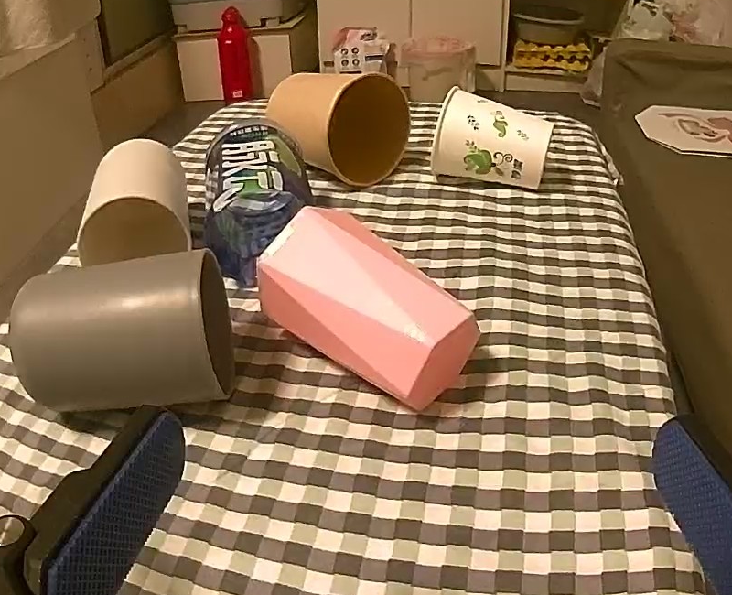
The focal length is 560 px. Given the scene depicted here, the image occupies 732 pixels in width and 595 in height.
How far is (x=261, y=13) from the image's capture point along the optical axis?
1847 mm

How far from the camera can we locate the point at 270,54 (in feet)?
6.32

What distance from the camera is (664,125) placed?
0.96m

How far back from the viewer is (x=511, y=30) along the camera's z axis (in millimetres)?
1920

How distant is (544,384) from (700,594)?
0.12m

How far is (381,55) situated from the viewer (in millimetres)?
1887

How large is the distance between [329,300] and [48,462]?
161mm

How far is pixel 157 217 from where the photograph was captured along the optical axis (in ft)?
1.01

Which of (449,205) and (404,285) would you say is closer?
(404,285)

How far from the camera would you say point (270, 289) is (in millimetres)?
268

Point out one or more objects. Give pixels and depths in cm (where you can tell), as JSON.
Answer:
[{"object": "faceted pink cup", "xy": [368, 308], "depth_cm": 24.0}, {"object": "paper bag", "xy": [725, 135], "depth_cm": 92.2}, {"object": "checked tablecloth", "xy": [404, 551], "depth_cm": 20.2}, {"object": "dark blue printed cup", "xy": [249, 194], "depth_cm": 29.5}, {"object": "brown paper cup", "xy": [340, 125]}, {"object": "white cup", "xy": [134, 203], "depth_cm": 29.8}]

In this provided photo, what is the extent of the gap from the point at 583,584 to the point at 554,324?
0.485 feet

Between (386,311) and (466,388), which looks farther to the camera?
(466,388)

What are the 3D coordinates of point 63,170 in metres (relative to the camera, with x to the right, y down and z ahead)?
(-0.873, -0.339, 1.419)

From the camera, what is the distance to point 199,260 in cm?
24.1

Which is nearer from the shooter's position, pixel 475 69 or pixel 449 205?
pixel 449 205

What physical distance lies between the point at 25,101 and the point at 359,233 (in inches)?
54.02

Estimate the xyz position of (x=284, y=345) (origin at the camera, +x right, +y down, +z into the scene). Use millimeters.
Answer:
(-43, 25, 295)
